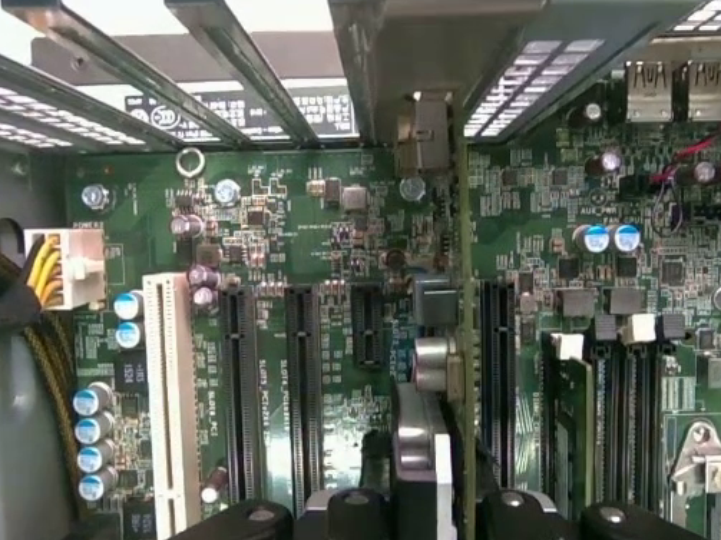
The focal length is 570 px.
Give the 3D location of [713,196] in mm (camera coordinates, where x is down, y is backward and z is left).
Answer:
(-23, -172, -112)

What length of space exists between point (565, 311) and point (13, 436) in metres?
0.168

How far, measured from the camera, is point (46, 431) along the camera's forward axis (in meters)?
0.179

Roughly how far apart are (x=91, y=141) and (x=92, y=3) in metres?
0.094

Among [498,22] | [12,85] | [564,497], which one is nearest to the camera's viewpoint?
[498,22]

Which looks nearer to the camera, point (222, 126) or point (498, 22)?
point (498, 22)

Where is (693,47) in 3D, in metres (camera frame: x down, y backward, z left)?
(-0.058, -0.143, -0.087)

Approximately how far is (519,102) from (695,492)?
144 mm

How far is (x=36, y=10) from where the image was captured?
0.073m

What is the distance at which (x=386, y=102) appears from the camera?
0.121 metres

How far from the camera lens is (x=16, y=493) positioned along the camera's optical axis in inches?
6.53

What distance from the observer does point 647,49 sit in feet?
0.476

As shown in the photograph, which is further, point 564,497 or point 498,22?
point 564,497

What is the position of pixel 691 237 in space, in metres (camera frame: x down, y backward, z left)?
(-0.011, -0.174, -0.106)

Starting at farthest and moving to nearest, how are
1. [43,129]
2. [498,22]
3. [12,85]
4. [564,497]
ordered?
[564,497] > [43,129] > [12,85] > [498,22]

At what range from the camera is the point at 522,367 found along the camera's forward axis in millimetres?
178

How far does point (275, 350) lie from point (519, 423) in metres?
0.082

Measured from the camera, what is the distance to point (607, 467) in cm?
17.7

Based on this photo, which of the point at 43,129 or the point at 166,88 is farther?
the point at 43,129

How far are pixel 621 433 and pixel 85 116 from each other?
0.579ft

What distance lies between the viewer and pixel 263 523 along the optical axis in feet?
0.315

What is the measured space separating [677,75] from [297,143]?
114 mm

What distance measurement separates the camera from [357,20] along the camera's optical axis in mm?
77
